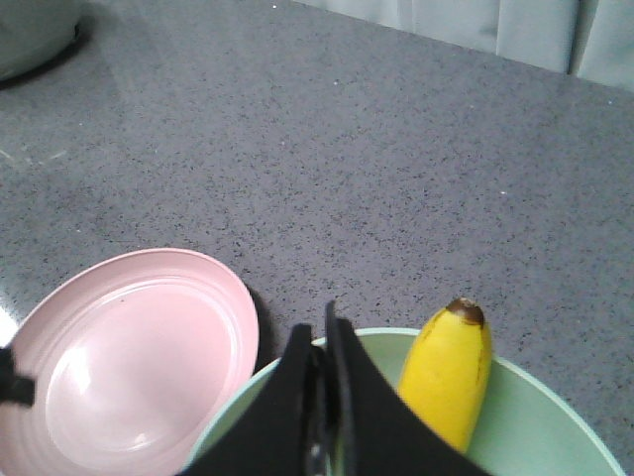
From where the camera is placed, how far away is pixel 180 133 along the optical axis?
1.891 ft

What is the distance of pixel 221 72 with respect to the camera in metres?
0.658

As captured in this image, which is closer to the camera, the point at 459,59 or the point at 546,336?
the point at 546,336

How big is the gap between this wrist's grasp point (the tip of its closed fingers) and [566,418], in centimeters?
16.2

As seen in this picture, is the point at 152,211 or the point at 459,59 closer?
the point at 152,211

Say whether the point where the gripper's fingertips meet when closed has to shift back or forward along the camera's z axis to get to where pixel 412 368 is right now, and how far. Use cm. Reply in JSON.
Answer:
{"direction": "forward", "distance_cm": 11.9}

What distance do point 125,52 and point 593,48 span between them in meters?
0.619

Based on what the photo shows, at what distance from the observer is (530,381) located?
0.761 feet

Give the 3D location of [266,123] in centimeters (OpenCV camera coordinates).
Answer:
(-5.5, -12.0, 56.7)

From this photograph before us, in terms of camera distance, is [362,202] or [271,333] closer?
[271,333]

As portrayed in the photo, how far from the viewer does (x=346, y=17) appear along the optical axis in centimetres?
71.5

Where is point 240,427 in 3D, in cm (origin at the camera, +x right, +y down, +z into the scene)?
(-1.1, 3.0, 7.3)

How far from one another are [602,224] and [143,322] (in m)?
0.385

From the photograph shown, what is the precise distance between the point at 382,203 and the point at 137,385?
0.256m

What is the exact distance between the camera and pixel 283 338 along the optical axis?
373 mm

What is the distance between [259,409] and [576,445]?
0.665 feet

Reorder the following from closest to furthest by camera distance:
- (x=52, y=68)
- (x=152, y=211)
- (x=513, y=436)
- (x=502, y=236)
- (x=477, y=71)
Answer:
(x=513, y=436) < (x=502, y=236) < (x=152, y=211) < (x=477, y=71) < (x=52, y=68)

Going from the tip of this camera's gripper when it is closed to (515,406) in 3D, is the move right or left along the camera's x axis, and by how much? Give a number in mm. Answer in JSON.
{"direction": "right", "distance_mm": 97}

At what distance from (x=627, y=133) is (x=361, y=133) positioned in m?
0.258

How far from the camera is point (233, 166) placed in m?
0.522

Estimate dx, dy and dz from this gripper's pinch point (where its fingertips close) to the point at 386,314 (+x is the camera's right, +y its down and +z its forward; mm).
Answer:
(53, 36, 259)

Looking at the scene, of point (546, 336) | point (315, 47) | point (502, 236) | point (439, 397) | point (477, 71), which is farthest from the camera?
point (315, 47)

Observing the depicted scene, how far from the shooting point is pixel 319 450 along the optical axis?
92mm

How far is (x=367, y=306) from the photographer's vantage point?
383 millimetres

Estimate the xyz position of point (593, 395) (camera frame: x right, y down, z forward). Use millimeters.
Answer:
(180, 108, 317)

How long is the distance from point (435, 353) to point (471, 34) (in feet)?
1.607

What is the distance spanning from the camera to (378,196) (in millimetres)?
463
